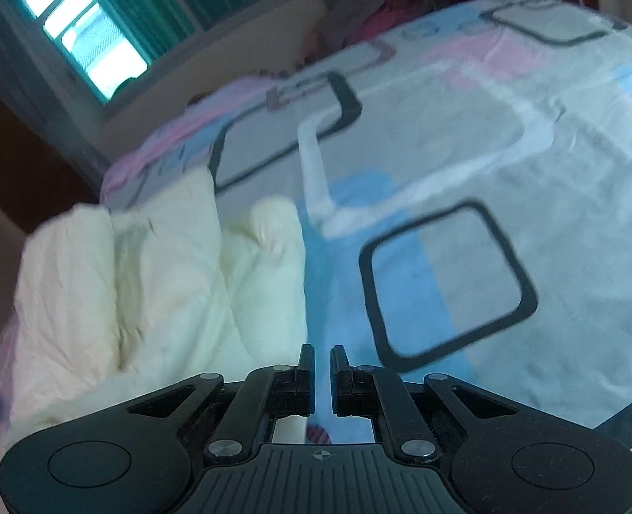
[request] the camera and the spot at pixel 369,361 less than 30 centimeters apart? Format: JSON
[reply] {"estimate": true}
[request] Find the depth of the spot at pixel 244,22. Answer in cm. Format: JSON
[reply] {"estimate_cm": 154.1}
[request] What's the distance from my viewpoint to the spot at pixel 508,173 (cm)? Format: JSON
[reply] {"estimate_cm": 23.8}
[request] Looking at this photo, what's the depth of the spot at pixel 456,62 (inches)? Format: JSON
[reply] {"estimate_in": 15.2}
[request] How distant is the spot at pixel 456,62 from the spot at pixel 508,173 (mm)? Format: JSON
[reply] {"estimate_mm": 262}
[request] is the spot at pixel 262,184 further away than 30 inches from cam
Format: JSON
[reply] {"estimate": false}
